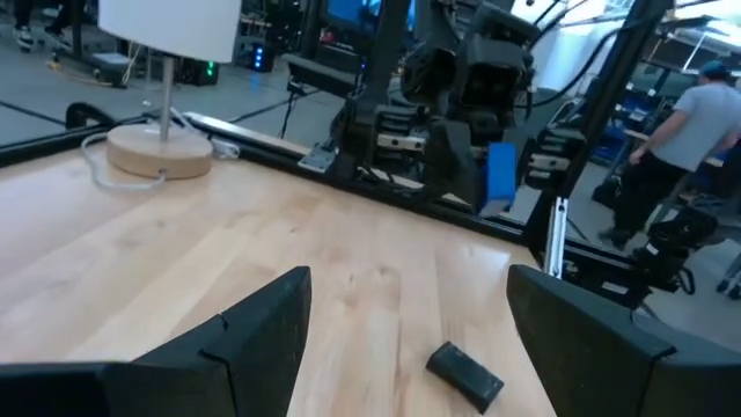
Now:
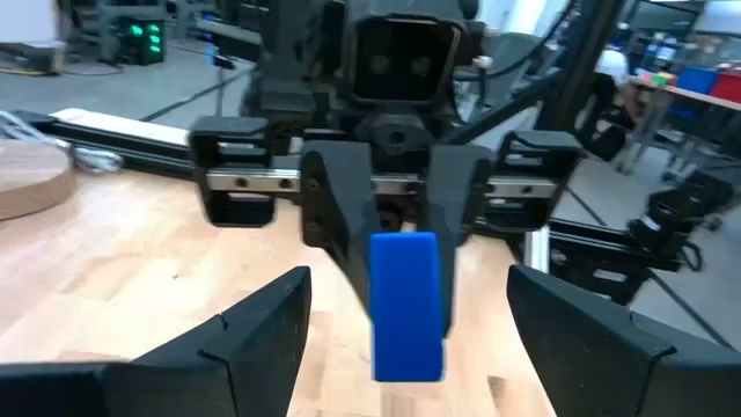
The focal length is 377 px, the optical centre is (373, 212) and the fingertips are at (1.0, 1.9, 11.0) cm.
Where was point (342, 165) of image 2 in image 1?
[456, 132]
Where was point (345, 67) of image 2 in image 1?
[457, 86]
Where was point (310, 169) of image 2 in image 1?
[437, 135]
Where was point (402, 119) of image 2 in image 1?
[486, 114]
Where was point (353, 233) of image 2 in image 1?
[463, 164]
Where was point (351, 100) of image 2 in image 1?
[458, 104]
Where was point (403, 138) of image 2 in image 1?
[486, 125]
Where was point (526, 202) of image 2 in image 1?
[551, 172]
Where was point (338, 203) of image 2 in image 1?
[453, 150]
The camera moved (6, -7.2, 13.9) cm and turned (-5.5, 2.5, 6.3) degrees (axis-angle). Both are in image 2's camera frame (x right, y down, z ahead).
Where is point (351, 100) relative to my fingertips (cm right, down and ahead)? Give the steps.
Same point in image 1: (458, 104)
Lens distortion: small
With the camera's turn undone = (458, 104) rotated by (5.5, -2.5, -6.3) degrees = (429, 57)
Shift in x = 429 - 351 = 78 px
Pixels from centre = 429 - 373 = 56 px
Depth = (focal length × move right - pixels from centre × move ahead) / shift = (377 × 6 - 56 × 13.9) / 78 = (2262 - 778.4) / 78 = 1483.6 / 78 = 19.0 cm
Right of the camera = (x - centre x) × depth / focal length = (351 - 373) × 19.0 / 377 = -1.1 cm
Down from the camera = (y - centre y) × depth / focal length = (100 - 212) × 19.0 / 377 = -5.6 cm
From the fingertips = (right, down, depth) - fingertips = (-1.1, -5.6, 19.0) - (1.0, 1.9, 11.0) = (-2.1, -7.5, 8.0) cm
Would the fingertips close on that exact spot? no
